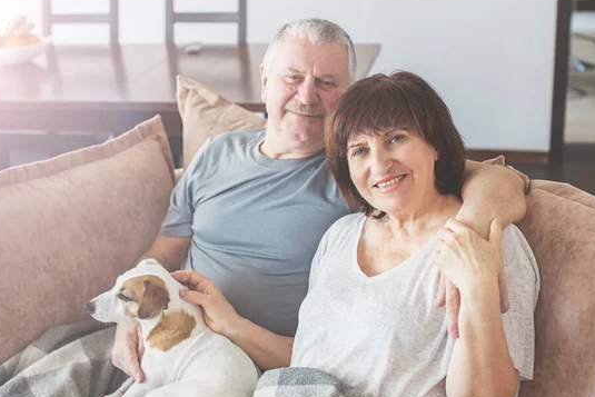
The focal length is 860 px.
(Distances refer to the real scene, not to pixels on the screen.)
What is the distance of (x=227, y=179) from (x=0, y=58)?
1.76 m

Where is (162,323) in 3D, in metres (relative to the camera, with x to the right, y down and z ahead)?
(-0.27, 0.25, 1.71)

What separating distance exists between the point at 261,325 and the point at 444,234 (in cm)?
60

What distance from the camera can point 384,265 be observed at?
1578 millimetres

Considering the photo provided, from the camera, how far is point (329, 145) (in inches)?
65.0

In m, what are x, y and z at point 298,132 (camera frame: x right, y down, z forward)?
(0.00, -0.14, 1.91)

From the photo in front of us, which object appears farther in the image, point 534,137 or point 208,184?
point 534,137

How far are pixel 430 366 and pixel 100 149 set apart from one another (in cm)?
101

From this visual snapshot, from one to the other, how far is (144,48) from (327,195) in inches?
84.9

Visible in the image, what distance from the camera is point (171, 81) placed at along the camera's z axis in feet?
10.00

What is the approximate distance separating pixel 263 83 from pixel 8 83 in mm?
1390

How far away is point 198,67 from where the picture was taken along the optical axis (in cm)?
332

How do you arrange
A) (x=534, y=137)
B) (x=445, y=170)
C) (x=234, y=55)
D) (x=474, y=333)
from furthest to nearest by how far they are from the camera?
(x=534, y=137) > (x=234, y=55) > (x=445, y=170) > (x=474, y=333)

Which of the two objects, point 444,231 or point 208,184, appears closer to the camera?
point 444,231

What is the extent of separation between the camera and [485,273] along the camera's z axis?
1336 mm

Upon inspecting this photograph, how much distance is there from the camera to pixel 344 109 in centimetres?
160

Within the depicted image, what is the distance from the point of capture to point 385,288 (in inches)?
59.5

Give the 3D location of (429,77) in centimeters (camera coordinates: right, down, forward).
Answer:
(70, -64, 459)

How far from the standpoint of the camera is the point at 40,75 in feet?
10.6

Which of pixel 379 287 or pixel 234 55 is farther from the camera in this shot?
pixel 234 55

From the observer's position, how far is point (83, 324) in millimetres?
1863

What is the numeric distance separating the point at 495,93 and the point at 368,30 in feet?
2.45

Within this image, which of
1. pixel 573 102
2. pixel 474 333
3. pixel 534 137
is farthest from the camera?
pixel 573 102
